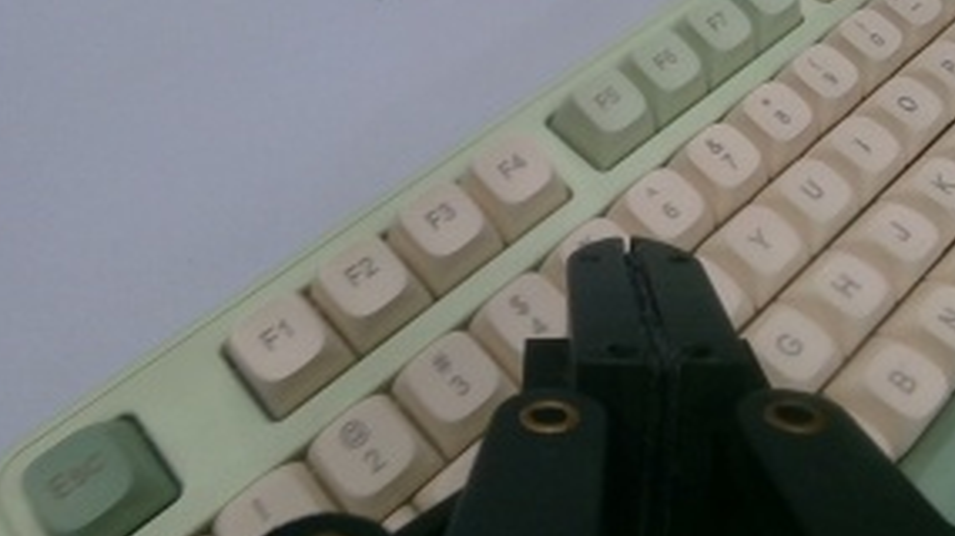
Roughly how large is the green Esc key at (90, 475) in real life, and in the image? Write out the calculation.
Actual size ≈ 1.9 cm
Edges: (64, 438), (129, 532)
Size in pixels = sqrt((129 - 64)^2 + (532 - 438)^2) = 114 px
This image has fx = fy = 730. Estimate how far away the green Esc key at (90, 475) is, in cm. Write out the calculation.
Distance from the camera = focal length * actual size / size in pixels = 730 * 1.9 / 114 = 12.2 cm
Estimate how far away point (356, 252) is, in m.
0.140
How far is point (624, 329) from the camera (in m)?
0.083
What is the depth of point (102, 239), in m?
0.190
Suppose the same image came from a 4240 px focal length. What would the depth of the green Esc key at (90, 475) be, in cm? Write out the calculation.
Distance from the camera = focal length * actual size / size in pixels = 4240 * 1.9 / 114 = 70.7 cm
